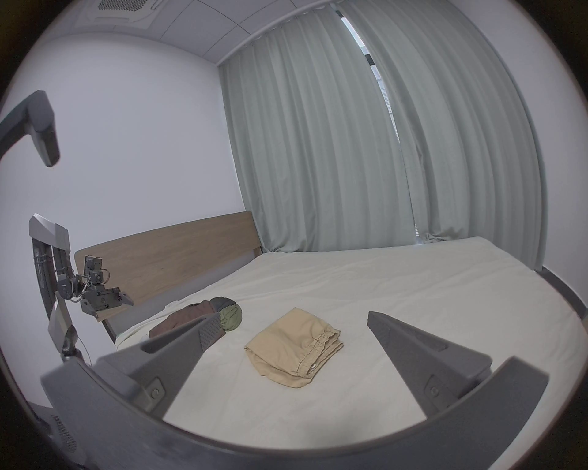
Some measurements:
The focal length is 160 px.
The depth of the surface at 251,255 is 1593mm.
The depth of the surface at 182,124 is 1048mm.
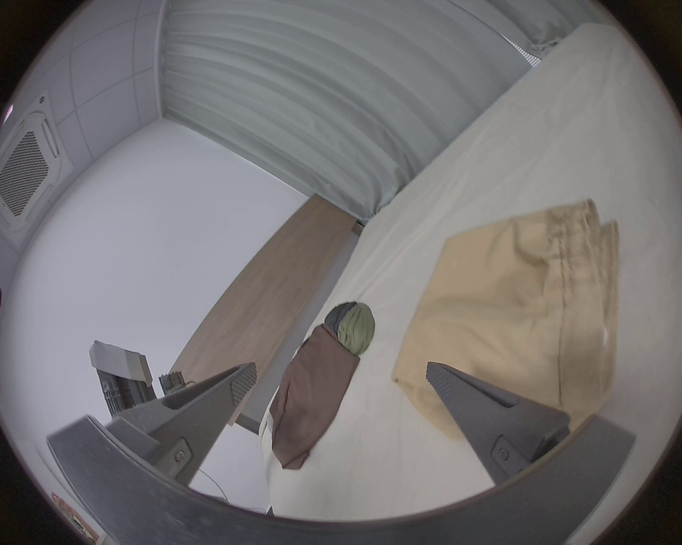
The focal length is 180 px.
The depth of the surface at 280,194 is 1303mm.
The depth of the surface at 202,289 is 854mm.
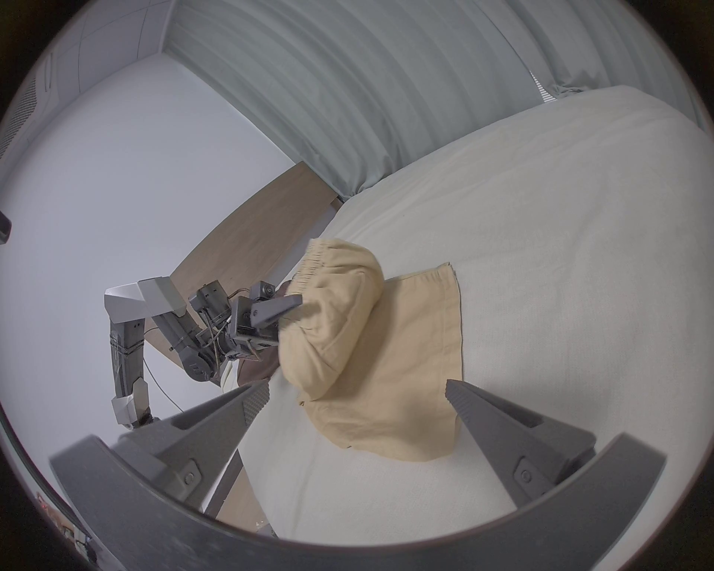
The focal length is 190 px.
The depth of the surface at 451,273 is 257mm.
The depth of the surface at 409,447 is 152mm.
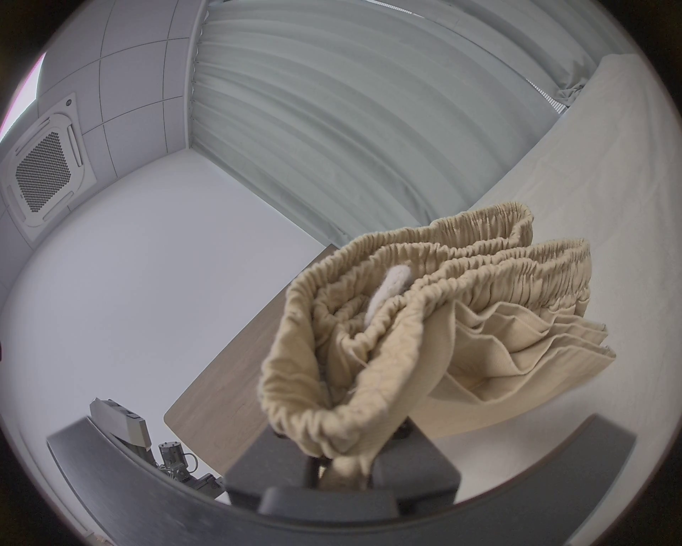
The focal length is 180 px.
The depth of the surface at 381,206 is 1042mm.
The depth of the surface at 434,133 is 652mm.
